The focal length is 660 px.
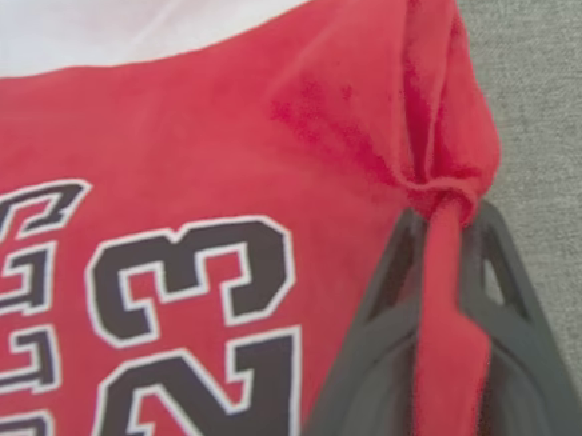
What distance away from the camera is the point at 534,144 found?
143 mm

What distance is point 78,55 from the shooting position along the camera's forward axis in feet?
0.539

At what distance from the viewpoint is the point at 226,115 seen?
5.79 inches

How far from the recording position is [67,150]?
15.2 cm

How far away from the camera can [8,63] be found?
167mm

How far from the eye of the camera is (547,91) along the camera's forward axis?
147 mm

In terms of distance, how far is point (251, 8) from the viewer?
0.157 metres

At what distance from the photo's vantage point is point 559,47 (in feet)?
0.494

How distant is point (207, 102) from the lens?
150 mm
